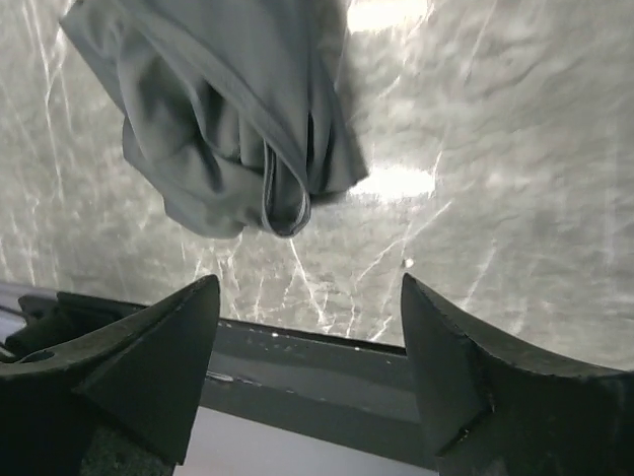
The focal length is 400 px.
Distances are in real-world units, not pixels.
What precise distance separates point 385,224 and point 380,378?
135mm

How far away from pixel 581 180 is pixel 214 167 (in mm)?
215

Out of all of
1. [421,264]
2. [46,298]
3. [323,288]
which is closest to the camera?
[421,264]

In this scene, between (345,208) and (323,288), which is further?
(323,288)

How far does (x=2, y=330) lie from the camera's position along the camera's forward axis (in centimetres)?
62.5

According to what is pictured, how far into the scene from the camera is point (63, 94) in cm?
36.4

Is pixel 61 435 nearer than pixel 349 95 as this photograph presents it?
Yes

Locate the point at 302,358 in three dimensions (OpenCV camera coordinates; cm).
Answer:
(-1.3, 10.8, 35.6)

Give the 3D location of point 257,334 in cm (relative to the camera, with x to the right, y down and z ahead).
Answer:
(-5.6, 9.0, 37.1)

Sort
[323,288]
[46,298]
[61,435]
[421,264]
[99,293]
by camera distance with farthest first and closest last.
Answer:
[46,298]
[99,293]
[323,288]
[421,264]
[61,435]

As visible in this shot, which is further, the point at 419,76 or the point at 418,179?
the point at 418,179

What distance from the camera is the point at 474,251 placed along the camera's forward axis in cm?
25.3

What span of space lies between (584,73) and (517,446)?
203 mm

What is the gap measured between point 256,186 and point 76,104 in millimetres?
222

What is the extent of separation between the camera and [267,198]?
0.248m

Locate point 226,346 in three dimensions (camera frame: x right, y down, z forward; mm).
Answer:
(-90, 108, 396)

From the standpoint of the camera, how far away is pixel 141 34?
0.733 ft

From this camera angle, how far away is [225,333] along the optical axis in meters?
0.391

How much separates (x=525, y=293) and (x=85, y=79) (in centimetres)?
38.6

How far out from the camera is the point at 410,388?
31.7 centimetres

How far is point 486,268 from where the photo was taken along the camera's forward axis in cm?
25.4

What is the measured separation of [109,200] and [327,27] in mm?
276

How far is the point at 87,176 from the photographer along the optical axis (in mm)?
393
